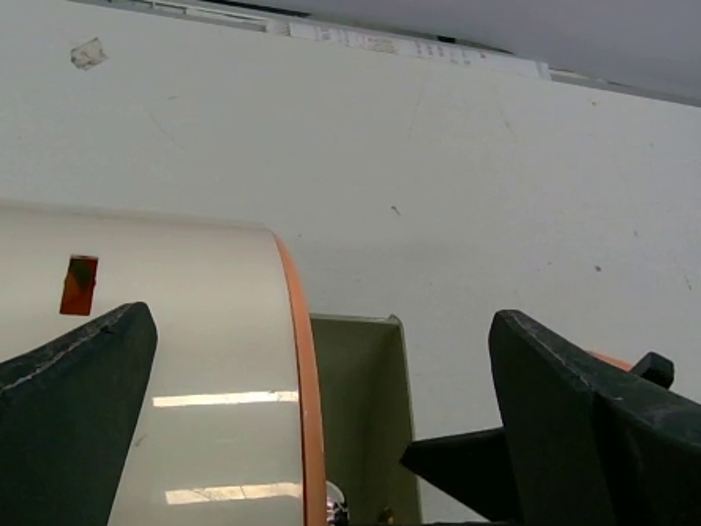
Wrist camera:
The photo places the cream drum at (204,337) at a depth of 14.8 cm.
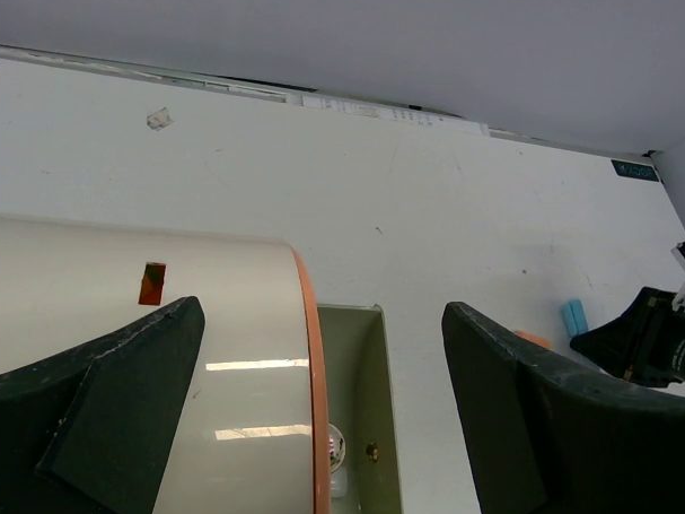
The photo places the cream drum at (248,398) at a depth of 14.3 cm.
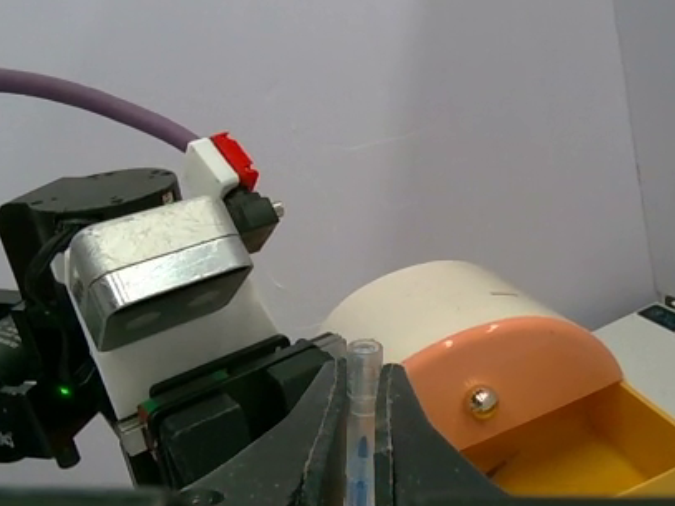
The photo places the small brass knob at (481,398) at a depth of 41.3 cm.
